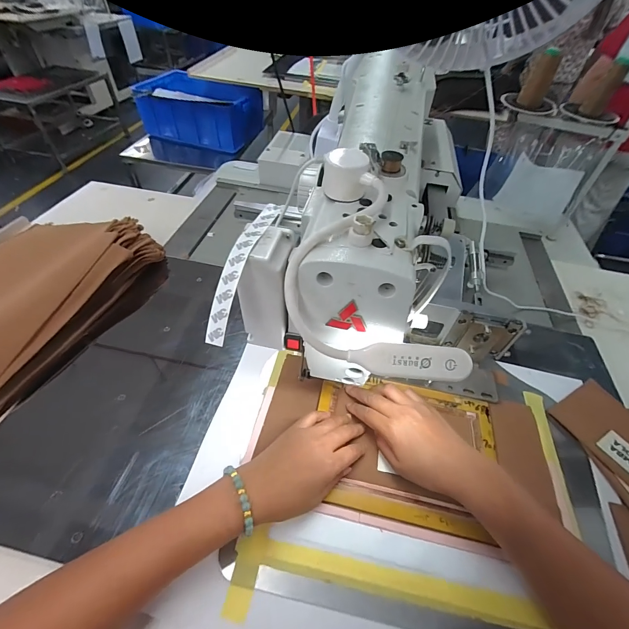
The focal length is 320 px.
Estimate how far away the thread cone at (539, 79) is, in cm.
75.3
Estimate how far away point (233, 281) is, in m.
0.262
